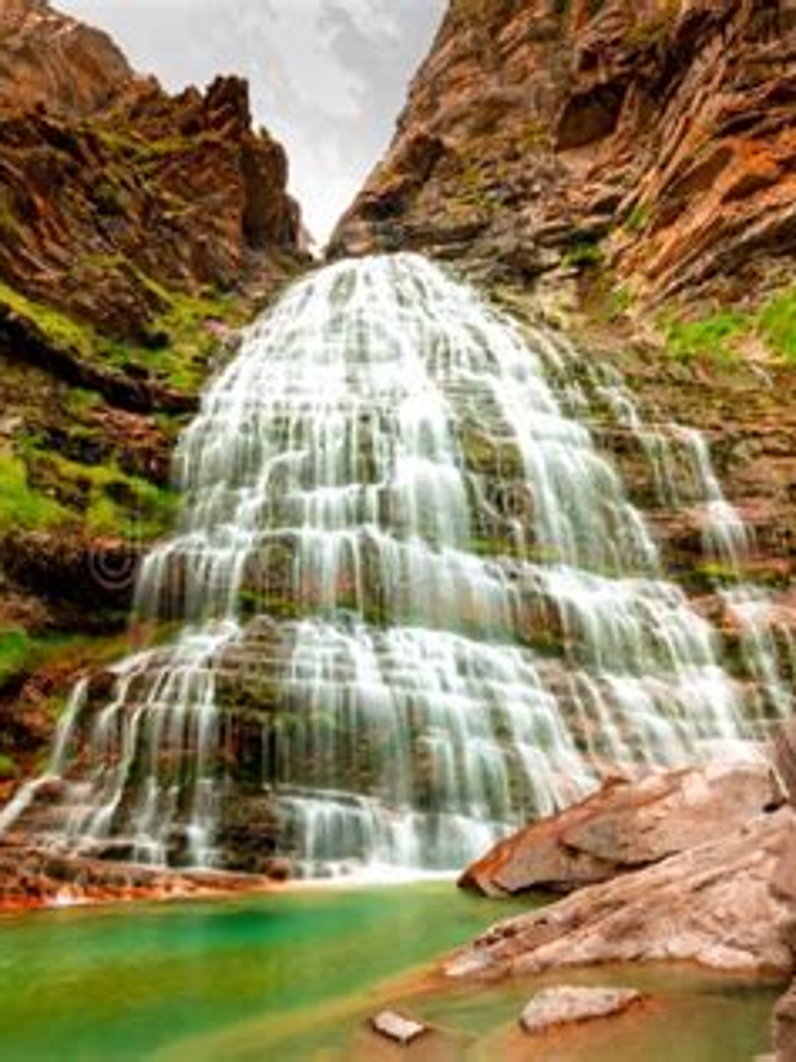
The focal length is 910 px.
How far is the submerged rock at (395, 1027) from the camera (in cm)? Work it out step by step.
Opposite edges: (372, 1016), (420, 1037)
True size: about 31.9 cm
Apparent size = sqrt((420 - 372)^2 + (1037 - 1016)^2) = 52 px
Distance from the camera = focal length * true size / apparent size = 910 * 31.9 / 52 = 558.2 cm
